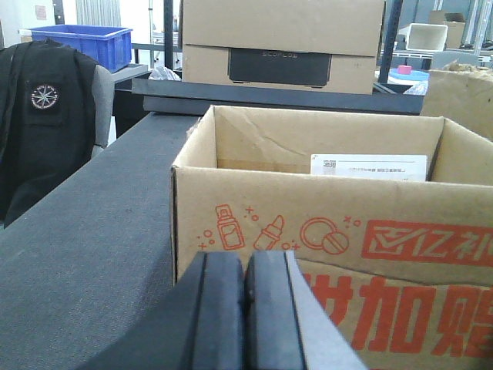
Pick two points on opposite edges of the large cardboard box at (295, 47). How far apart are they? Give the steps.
True size ≈ 46.0 cm
Edges: (182, 47), (378, 47)
Size in the image = 378 − 182 = 196 px
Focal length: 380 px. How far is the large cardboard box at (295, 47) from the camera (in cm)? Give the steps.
Distance from the camera = focal length × true size ÷ size in the image = 380 × 46.0 ÷ 196 = 89.2 cm
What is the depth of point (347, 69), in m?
0.918
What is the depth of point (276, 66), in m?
0.917
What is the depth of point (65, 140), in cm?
99.6
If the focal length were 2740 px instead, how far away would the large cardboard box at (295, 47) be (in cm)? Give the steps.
Distance from the camera = focal length × true size ÷ size in the image = 2740 × 46.0 ÷ 196 = 643.1 cm
